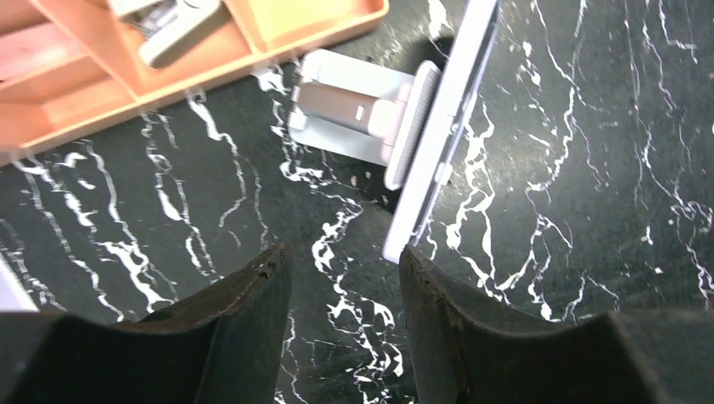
At what distance from the camera does point x=224, y=66 appear in inches? Roughly is fine. 9 in
How far away does point x=66, y=154 sit from the point where this was shot in inches? Roughly is fine. 11 in
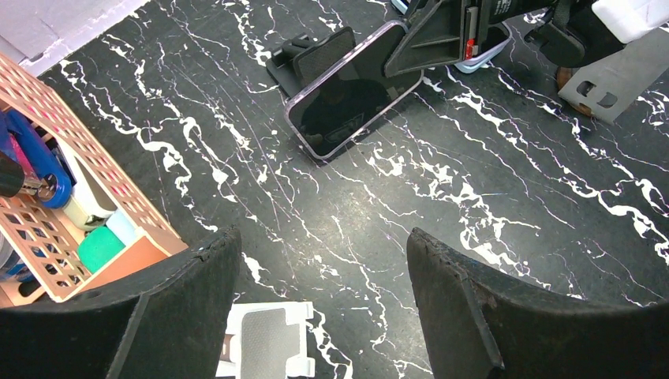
At what distance from the camera does point x=257, y=311 appear in inches? Roughly is fine. 11 in
How far away does point x=450, y=26 sit from the point where this was shot in inches? Roughly is fine. 13 in
